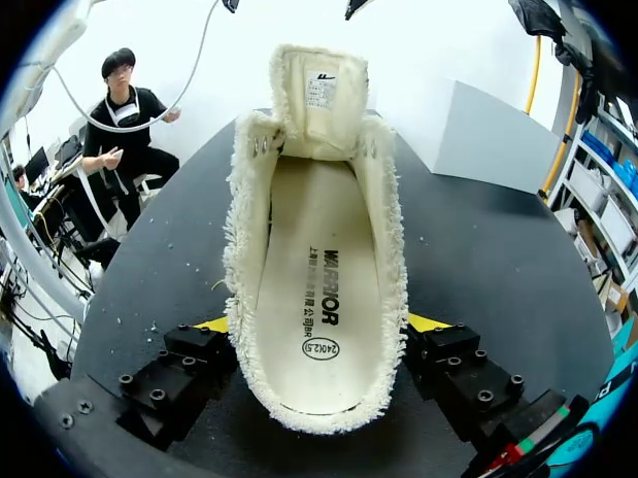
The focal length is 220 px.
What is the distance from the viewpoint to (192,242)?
0.171m

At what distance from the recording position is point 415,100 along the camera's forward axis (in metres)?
0.288

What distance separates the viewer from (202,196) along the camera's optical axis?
221mm

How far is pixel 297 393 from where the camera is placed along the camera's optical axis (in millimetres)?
71

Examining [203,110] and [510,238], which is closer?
[510,238]

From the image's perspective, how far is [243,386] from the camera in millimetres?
96

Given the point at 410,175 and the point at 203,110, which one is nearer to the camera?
the point at 410,175

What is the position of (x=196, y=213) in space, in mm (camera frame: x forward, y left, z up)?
(199, 127, 26)

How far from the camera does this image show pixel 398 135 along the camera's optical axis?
1.214 feet

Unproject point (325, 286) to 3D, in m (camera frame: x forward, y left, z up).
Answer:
(0.109, -0.003, -0.024)

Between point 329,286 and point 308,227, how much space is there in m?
0.040

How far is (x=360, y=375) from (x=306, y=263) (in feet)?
0.211

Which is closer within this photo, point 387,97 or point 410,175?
point 410,175

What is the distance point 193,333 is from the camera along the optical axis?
0.070 m

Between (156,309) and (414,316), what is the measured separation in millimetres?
171

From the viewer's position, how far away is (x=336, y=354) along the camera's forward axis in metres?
0.085

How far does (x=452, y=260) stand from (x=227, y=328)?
0.566 feet
